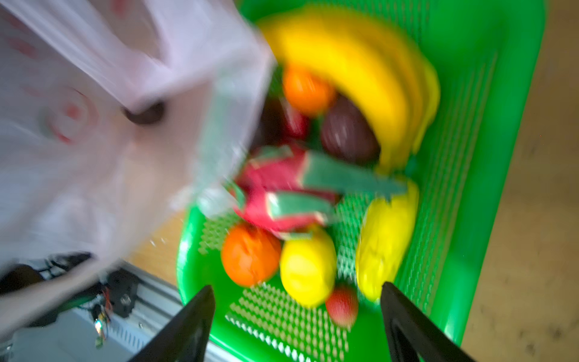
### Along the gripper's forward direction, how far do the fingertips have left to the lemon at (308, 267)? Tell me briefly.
The lemon at (308, 267): 9 centimetres.

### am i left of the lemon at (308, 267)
yes

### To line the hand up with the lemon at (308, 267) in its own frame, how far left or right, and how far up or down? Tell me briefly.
Move 2 centimetres to the right and 9 centimetres down.

